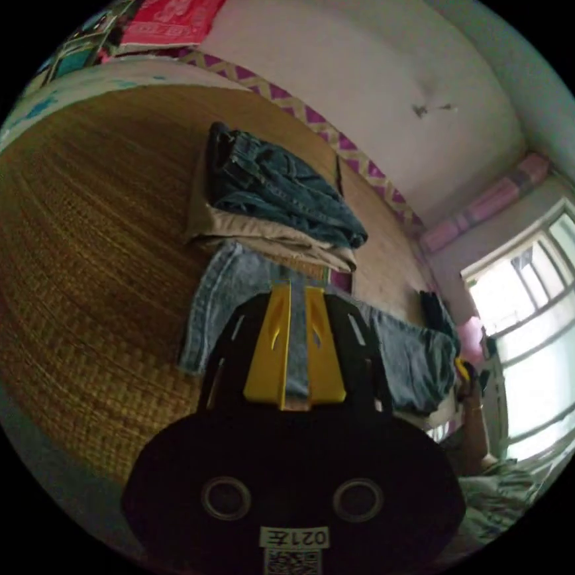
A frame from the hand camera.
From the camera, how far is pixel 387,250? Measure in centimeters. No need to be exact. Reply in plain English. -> I'd say 82 cm.
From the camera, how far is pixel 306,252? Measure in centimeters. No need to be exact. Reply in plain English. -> I'd say 37 cm.
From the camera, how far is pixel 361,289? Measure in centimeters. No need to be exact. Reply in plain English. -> I'd say 49 cm.
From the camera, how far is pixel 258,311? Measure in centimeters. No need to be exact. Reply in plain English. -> I'd say 10 cm.
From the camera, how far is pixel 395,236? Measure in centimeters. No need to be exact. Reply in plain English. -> I'd say 109 cm.
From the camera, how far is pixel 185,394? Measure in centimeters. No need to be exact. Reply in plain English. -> I'd say 17 cm.
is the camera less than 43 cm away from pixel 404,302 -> No.
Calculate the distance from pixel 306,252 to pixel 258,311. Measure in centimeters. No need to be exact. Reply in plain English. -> About 29 cm, straight-line.
